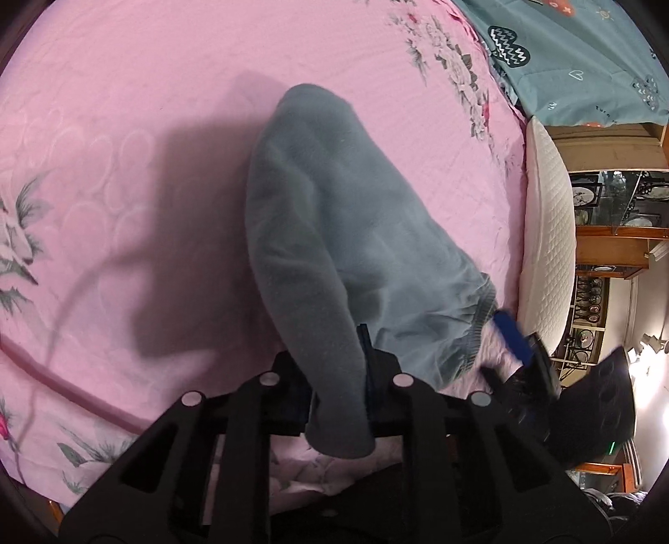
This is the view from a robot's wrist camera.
Query: grey pants visible?
Result: Yes.
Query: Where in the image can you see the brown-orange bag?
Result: No brown-orange bag in this image.
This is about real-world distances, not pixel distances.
Query: distance from point x=315, y=332 to point x=175, y=321? No need to be exact. Say it as you would aloud.
Result: Three inches.
